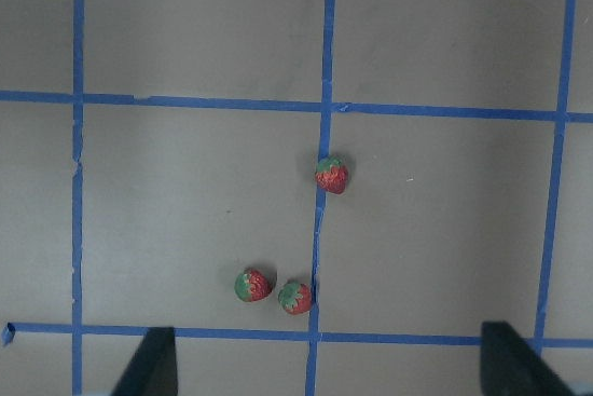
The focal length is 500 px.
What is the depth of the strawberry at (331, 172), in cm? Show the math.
Real size ~ 3.3 cm
Endpoints: (326, 190), (337, 158)
Size in pixels = sqrt((337 - 326)**2 + (190 - 158)**2) = 34 px
Depth = focal length * real size / size in pixels = 500 * 3.3 / 34 = 48.5 cm
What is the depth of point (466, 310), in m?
0.516
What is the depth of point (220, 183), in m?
0.499
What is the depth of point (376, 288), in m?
0.512
